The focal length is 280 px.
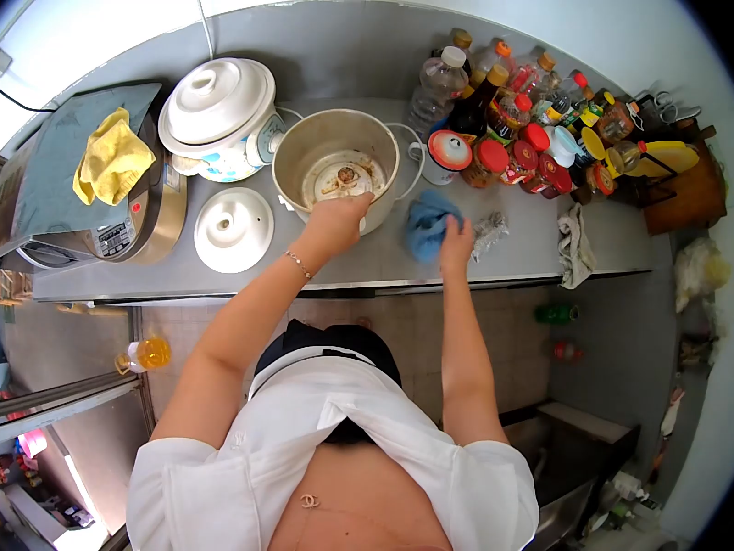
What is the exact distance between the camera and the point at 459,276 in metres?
0.45

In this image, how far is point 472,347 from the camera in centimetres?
40.3

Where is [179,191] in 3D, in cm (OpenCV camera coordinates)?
(-36.6, -16.8, 45.1)

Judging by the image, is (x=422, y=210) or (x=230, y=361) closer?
(x=230, y=361)

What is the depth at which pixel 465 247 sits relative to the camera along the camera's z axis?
446mm

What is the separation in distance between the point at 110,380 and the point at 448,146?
1.71 m

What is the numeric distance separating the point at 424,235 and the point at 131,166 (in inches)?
20.55

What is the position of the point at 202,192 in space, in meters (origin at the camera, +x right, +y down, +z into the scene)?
(-0.365, -0.189, 0.536)

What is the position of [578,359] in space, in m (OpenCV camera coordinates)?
(1.212, 0.465, 1.224)

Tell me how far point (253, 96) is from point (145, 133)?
0.698 ft

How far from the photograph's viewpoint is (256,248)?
526 millimetres

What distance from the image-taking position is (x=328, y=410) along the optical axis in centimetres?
23.2

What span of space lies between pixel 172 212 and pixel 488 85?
2.145 ft

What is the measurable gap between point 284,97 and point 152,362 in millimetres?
1410

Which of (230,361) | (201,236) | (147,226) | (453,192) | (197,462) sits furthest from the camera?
(453,192)

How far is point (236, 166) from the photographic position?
1.566 ft

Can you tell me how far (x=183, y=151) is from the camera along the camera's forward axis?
0.39m

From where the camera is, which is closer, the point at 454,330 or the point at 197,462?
the point at 197,462

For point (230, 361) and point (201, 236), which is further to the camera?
point (201, 236)

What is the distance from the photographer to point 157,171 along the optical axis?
371mm

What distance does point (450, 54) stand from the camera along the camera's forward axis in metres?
0.35

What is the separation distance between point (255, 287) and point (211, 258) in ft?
0.93

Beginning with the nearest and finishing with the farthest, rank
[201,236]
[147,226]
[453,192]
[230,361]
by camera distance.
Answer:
[230,361] → [147,226] → [201,236] → [453,192]
